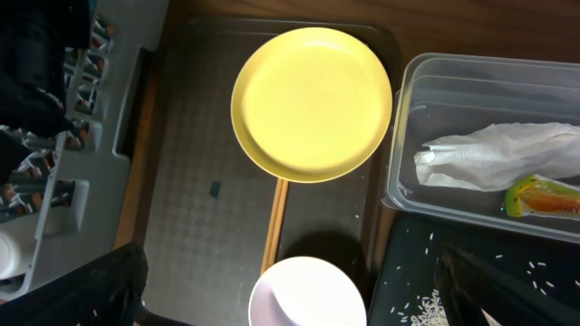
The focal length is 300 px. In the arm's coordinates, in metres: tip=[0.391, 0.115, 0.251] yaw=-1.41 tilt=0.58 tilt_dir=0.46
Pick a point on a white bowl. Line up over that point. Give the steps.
White bowl: at (304, 293)
Going straight down, the gripper lands at: (329, 218)
Gap right in the picture ≈ -0.028 m
Gap up in the picture ≈ -0.087 m
Picture right, in the arm's axes = (cos(yaw), sin(yaw)) = (cos(-1.41), sin(-1.41)) = (0.160, -0.987)
Picture up, in the arm's axes = (-sin(yaw), cos(yaw)) = (0.987, 0.160)
Move = gap right · picture right + gap up · picture up = -0.028 · (0.160, -0.987) + (-0.087) · (0.987, 0.160) = (-0.090, 0.014) m
Target = tip + move = (0.391, 0.115) + (-0.090, 0.014) = (0.301, 0.129) m
Distance to move = √((-0.090)² + 0.014²) = 0.091 m
Lined up before moving (within 0.02 m)? 0.091 ≥ 0.02, so no
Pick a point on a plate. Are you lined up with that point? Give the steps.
Plate: at (313, 100)
Going straight down, the gripper lands at: (329, 218)
Gap right in the picture ≈ -0.018 m
Gap up in the picture ≈ 0.143 m
Picture right, in the arm's axes = (cos(yaw), sin(yaw)) = (cos(-1.41), sin(-1.41)) = (0.160, -0.987)
Picture up, in the arm's axes = (-sin(yaw), cos(yaw)) = (0.987, 0.160)
Move = gap right · picture right + gap up · picture up = -0.018 · (0.160, -0.987) + 0.143 · (0.987, 0.160) = (0.138, 0.041) m
Target = tip + move = (0.391, 0.115) + (0.138, 0.041) = (0.529, 0.156) m
Distance to move = √(0.138² + 0.041²) = 0.144 m
Lined up (within 0.02 m)? 0.144 ≥ 0.02, so no
